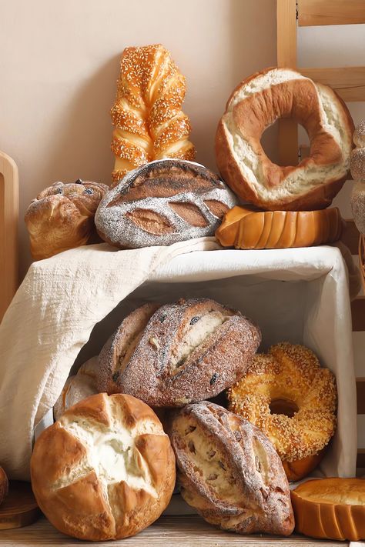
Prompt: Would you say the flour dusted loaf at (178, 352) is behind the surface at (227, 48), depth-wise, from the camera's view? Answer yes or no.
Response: no

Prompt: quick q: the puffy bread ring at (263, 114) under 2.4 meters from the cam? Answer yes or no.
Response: yes

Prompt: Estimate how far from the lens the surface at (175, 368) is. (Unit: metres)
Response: 1.35

